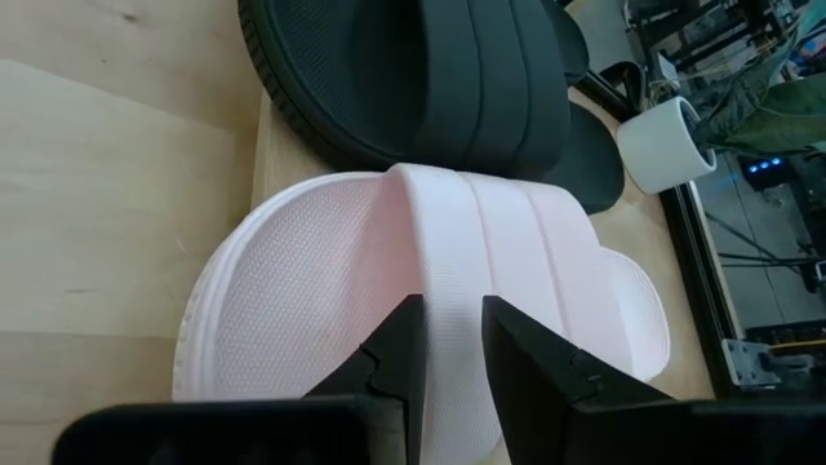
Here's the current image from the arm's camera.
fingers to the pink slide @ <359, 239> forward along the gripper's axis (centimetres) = 3
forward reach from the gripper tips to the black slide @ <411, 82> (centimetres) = 6
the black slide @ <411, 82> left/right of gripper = left
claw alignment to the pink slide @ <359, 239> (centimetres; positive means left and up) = +3, +1
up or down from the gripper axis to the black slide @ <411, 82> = up
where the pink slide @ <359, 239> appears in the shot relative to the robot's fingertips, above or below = above
